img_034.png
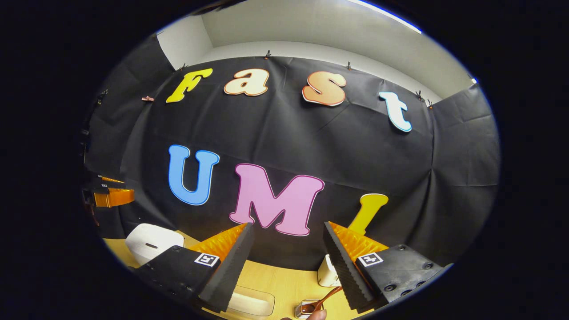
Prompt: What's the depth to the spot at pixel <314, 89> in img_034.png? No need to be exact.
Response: approximately 573 mm

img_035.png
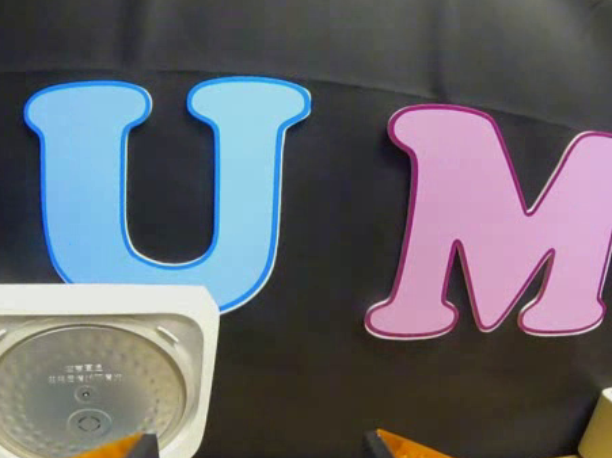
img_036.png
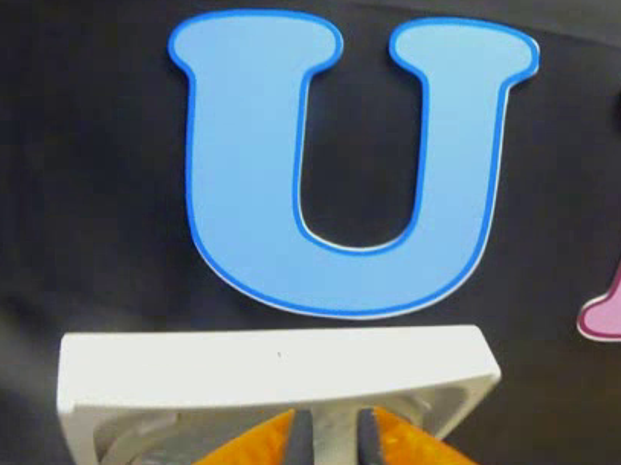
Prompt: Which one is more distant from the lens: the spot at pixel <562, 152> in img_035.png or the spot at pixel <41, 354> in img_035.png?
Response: the spot at pixel <562, 152> in img_035.png

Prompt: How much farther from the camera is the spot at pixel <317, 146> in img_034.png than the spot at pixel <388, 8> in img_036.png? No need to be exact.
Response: 165 mm

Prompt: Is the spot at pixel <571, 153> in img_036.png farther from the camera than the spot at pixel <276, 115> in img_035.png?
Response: no

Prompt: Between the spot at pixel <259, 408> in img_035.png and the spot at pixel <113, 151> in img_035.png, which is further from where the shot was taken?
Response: the spot at pixel <259, 408> in img_035.png

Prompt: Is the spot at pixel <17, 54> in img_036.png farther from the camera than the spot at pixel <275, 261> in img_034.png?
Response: no

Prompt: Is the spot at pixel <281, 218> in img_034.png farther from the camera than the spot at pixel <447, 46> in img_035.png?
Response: yes

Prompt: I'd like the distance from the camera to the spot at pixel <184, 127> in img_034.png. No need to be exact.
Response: approximately 564 mm

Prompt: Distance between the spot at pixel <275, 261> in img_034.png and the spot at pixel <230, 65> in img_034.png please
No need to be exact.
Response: approximately 1286 mm

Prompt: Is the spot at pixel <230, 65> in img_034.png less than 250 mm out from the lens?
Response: no

